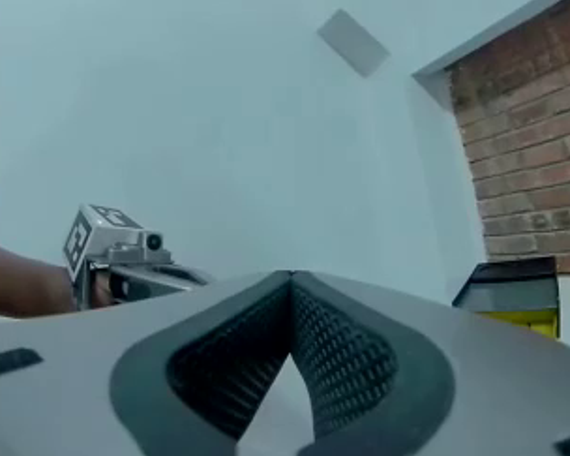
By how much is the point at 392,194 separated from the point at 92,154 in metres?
0.838

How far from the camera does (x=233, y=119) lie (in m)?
0.701

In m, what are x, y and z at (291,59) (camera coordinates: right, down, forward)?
(0.017, -0.514, 0.765)

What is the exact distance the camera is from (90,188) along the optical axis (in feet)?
1.889

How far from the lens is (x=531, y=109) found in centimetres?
56.2

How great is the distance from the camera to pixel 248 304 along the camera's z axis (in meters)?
0.097

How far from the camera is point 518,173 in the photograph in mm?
652

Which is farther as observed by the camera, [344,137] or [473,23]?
[344,137]

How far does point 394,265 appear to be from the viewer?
890mm

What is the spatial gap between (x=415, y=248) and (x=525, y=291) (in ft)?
1.122

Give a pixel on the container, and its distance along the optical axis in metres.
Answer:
[512, 297], 0.520 metres

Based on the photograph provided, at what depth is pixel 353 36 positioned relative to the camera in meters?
0.731

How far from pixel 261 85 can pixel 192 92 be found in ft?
0.658

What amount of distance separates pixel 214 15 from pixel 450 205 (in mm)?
918

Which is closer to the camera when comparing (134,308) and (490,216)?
(134,308)

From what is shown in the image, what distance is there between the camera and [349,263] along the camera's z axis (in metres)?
0.817

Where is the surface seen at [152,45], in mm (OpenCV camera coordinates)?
(-367, -460, 611)

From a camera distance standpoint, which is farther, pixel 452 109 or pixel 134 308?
pixel 452 109
